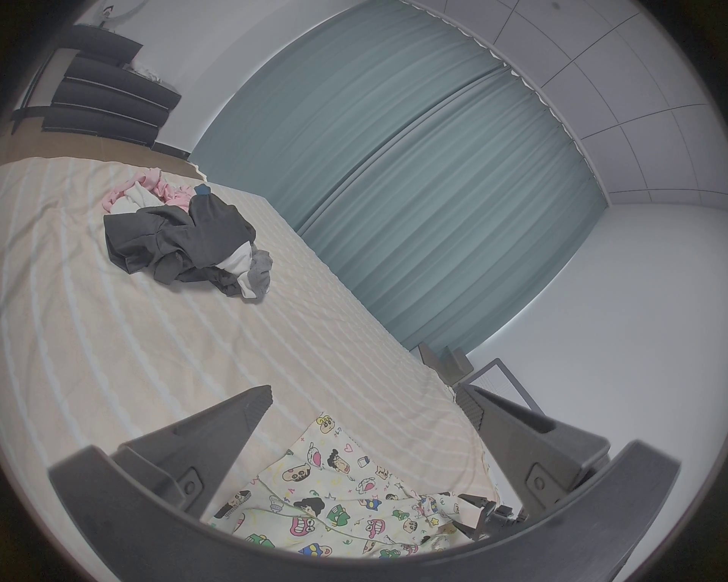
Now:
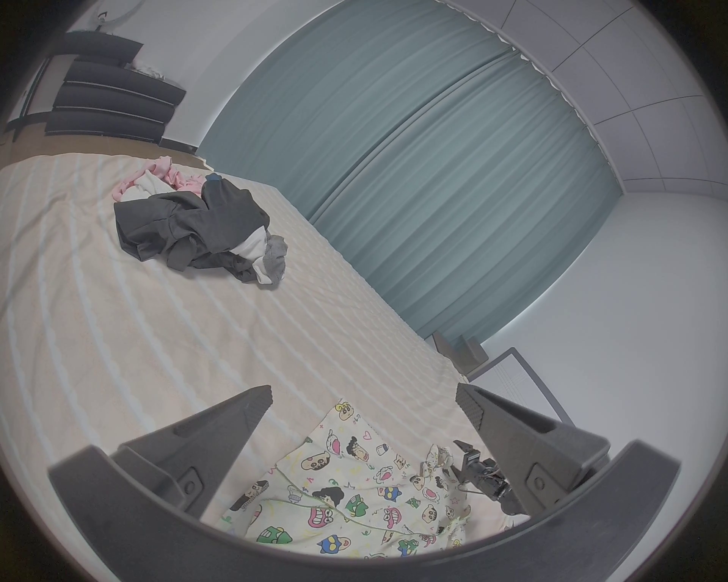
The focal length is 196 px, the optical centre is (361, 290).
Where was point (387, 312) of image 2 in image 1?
[372, 324]
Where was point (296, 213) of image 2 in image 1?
[284, 225]
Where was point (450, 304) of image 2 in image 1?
[435, 315]
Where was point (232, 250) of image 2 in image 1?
[217, 265]
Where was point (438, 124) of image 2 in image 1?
[427, 139]
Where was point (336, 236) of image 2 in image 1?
[324, 247]
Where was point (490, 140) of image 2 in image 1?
[477, 155]
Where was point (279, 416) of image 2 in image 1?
[261, 428]
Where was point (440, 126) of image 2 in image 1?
[428, 141]
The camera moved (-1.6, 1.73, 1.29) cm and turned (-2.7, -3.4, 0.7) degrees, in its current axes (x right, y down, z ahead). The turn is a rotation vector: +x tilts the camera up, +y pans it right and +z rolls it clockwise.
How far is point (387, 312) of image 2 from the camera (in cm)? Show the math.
Match in image 1: (372, 324)
Lens distortion: small
With the camera's turn undone = (372, 324) rotated by (2.7, 3.4, -0.7) degrees = (384, 314)
Parallax in x = 384 − 387 = -3 px, too small to triangulate
Estimated depth ≈ 110.3 cm
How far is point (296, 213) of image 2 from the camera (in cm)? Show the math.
Match in image 1: (284, 225)
Lens distortion: small
With the camera's turn undone = (284, 225) rotated by (2.7, 3.4, -0.7) degrees = (295, 217)
Parallax in y = 217 − 213 = 4 px, too small to triangulate
Estimated depth ≈ 109.6 cm
